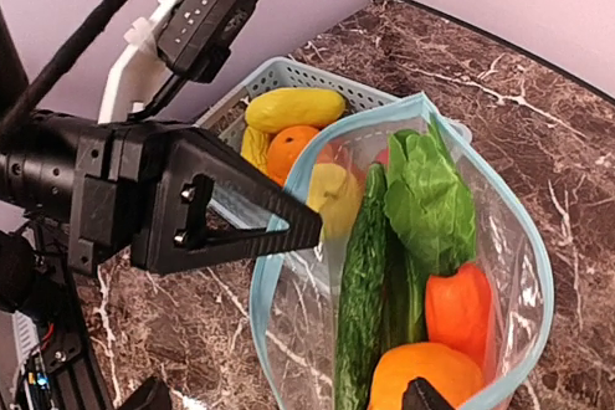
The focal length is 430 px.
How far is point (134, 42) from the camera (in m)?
0.17
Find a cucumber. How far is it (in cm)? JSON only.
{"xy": [362, 296], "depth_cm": 22.0}
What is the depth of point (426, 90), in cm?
54.8
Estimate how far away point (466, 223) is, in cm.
20.7
